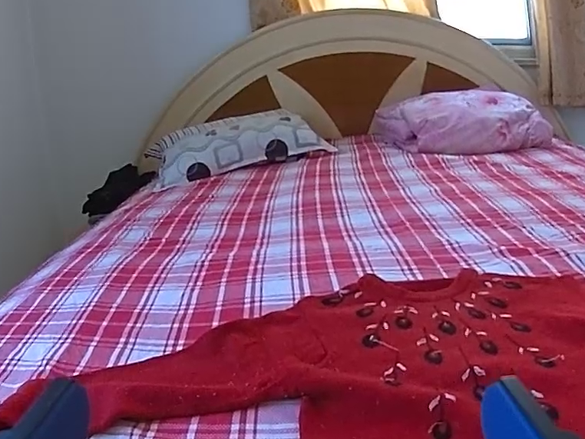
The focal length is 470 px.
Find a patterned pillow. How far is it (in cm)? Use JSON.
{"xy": [268, 138], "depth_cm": 155.9}
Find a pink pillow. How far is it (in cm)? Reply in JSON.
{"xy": [481, 120], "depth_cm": 144.7}
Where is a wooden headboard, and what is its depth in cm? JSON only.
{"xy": [332, 68], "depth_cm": 184.7}
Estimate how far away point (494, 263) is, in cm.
66.9
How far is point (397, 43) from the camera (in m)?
1.778
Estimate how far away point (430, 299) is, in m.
0.589
